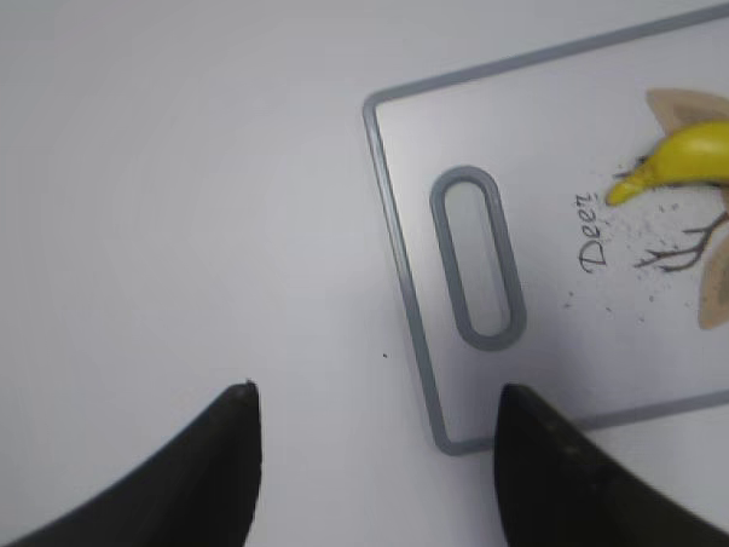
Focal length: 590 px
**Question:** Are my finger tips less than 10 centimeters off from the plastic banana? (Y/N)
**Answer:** N

